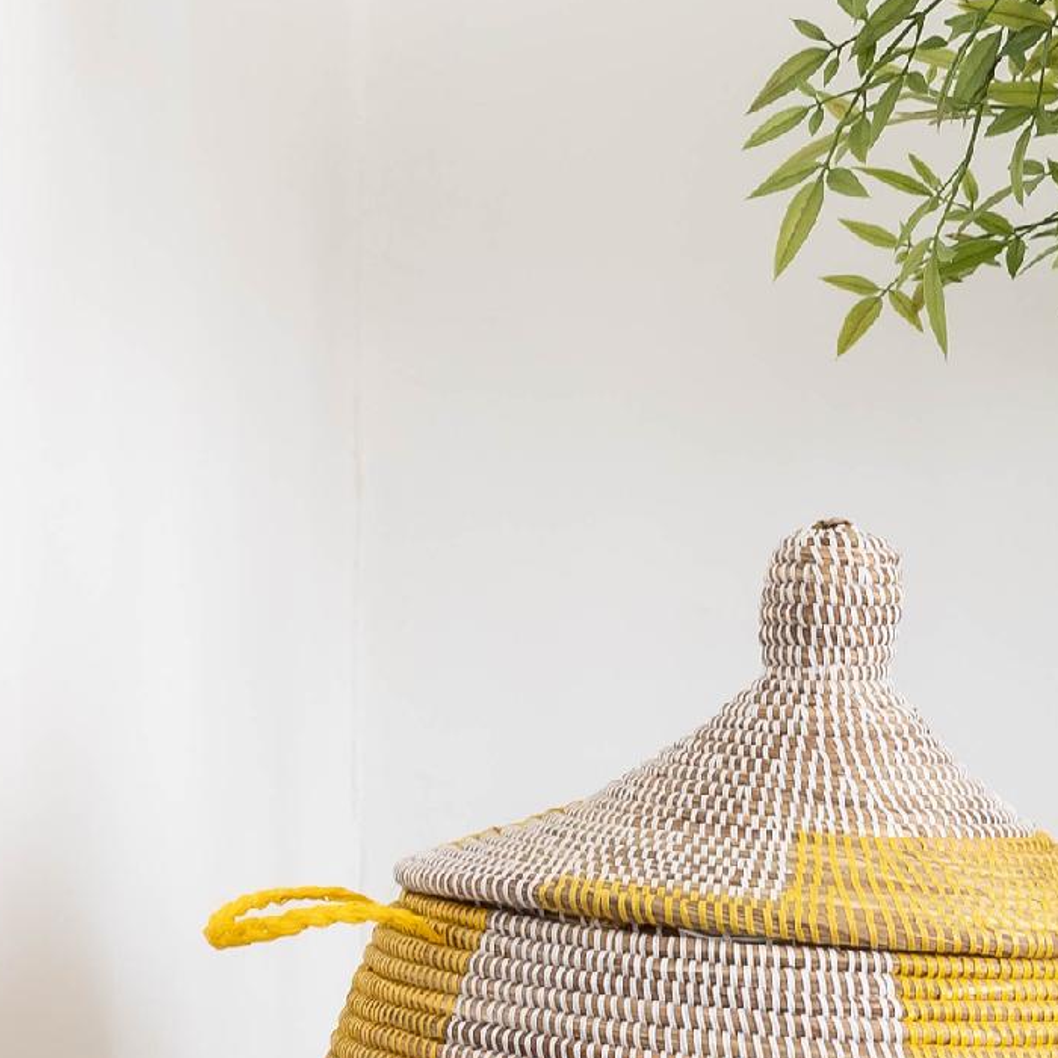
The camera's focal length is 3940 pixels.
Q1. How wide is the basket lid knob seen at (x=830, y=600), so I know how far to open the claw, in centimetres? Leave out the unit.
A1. 6.4

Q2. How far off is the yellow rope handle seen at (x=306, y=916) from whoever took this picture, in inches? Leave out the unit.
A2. 69.8

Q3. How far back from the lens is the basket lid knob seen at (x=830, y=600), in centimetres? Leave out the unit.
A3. 178.1

